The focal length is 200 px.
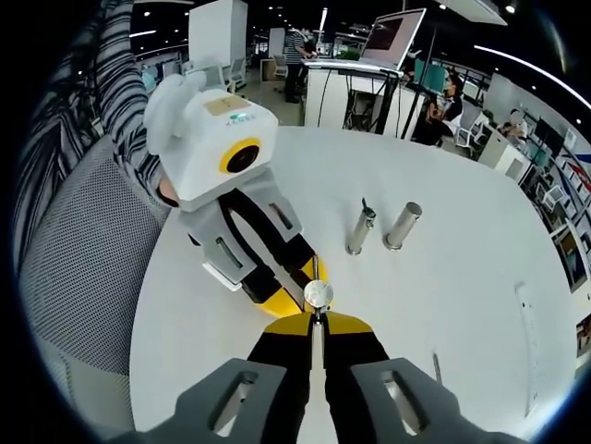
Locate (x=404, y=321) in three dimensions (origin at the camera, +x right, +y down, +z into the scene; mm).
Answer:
(100, 99, 167)

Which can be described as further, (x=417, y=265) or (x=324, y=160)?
(x=324, y=160)

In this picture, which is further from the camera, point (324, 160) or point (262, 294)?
point (324, 160)

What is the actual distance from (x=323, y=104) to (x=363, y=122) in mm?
832

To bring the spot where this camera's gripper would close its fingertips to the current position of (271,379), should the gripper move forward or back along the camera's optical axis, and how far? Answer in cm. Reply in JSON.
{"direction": "back", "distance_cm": 7.9}

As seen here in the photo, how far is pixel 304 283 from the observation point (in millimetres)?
148

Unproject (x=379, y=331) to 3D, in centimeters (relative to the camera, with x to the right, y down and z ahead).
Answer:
(7.1, 10.3, 16.1)

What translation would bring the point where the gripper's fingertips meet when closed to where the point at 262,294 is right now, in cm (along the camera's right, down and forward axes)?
(-3.5, -1.4, 0.2)

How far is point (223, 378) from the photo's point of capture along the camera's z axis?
0.044 m

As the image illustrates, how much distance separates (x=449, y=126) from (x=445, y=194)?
206.5 centimetres

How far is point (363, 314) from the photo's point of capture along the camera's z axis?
0.569 feet

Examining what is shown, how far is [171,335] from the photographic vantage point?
0.451 ft

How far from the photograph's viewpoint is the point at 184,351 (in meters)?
0.130

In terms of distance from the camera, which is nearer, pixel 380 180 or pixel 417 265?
pixel 417 265

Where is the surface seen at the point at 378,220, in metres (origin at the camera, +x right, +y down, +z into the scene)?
(0.096, -0.007, 0.252)

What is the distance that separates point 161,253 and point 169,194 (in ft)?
0.394

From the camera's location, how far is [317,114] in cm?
173.5

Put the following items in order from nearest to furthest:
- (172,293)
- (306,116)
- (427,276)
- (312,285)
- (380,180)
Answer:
1. (312,285)
2. (172,293)
3. (427,276)
4. (380,180)
5. (306,116)

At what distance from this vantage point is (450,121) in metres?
1.496

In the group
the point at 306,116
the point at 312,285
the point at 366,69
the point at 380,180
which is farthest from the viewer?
the point at 306,116

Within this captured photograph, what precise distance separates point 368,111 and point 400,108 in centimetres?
70.5

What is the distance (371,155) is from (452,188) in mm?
193

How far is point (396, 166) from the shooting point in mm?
349

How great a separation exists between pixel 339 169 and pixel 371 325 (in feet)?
0.807

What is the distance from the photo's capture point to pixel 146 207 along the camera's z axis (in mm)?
210

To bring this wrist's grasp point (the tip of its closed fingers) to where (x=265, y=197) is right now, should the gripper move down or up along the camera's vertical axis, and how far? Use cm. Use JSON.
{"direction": "up", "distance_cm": 8.4}

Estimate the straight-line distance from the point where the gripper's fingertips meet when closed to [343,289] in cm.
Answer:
7.2
